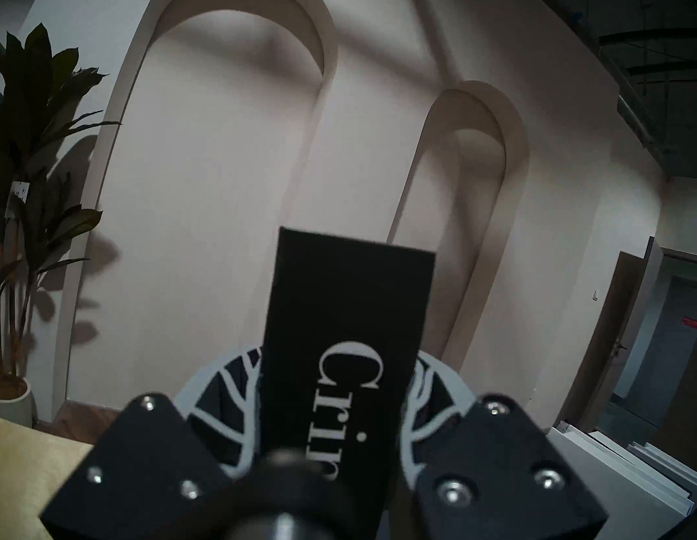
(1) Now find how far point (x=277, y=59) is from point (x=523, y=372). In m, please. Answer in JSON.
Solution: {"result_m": 2.46}
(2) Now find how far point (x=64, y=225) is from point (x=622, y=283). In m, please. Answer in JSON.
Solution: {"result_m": 4.17}
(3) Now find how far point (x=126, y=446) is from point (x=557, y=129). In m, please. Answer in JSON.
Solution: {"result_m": 2.43}
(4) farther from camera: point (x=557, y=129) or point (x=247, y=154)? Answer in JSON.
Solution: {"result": "point (x=557, y=129)"}
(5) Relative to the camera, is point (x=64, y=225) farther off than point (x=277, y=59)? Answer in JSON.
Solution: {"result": false}
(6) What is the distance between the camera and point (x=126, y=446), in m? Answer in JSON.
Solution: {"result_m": 0.06}
